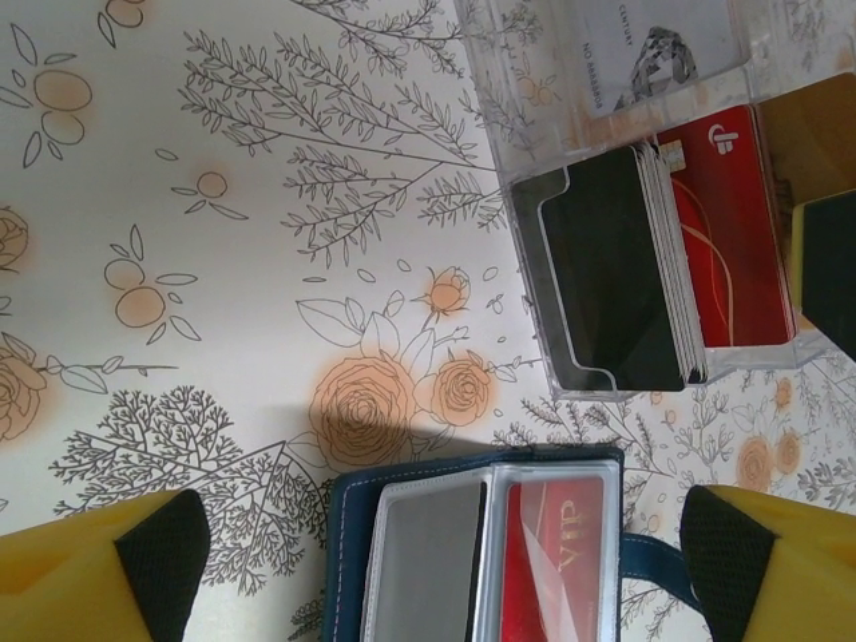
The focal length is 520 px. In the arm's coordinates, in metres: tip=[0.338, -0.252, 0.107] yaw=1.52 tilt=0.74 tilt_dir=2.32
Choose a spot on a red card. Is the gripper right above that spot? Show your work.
Red card: at (712, 153)
Going straight down, the gripper lands at: (291, 442)
Gap right in the image: about 0.130 m
Gap up in the image: about 0.098 m
Image right, in the arm's axes = (cos(yaw), sin(yaw)) = (cos(1.52), sin(1.52)) = (0.051, 0.999)
Image up, in the arm's axes = (-sin(yaw), cos(yaw)) = (-0.999, 0.051)
Move = gap right * image right + gap up * image up = 0.130 * (0.051, 0.999) + 0.098 * (-0.999, 0.051) = (-0.091, 0.135) m
Goal = tip + move = (0.338, -0.252) + (-0.091, 0.135) = (0.247, -0.117) m
Distance to move = sqrt((-0.091)^2 + 0.135^2) = 0.163 m
Lined up (within 0.02 m)? 0.163 >= 0.02, so no
